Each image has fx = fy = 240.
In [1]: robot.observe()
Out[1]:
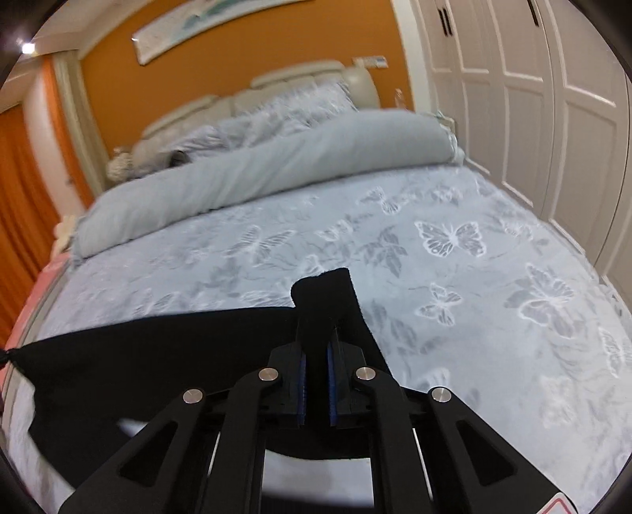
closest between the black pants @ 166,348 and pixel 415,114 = the black pants @ 166,348
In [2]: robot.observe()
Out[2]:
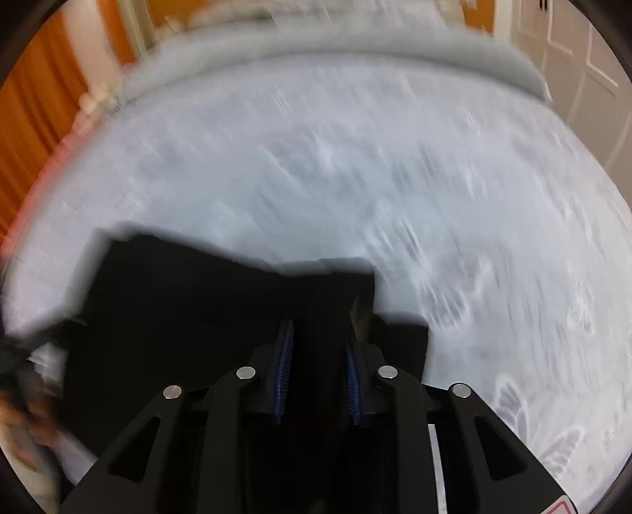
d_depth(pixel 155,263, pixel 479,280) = 26 mm
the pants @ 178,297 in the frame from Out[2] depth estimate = 176 mm
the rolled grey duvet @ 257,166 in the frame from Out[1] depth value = 665 mm
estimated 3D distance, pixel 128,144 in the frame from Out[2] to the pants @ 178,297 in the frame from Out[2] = 502 mm
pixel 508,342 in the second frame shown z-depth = 140 mm
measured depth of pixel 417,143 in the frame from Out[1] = 581 mm
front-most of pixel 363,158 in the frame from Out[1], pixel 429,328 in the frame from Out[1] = pixel 429,328 in the frame from Out[1]
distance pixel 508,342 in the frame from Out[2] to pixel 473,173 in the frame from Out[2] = 188 mm
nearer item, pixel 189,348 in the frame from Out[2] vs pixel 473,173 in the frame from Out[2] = pixel 189,348 in the frame from Out[2]
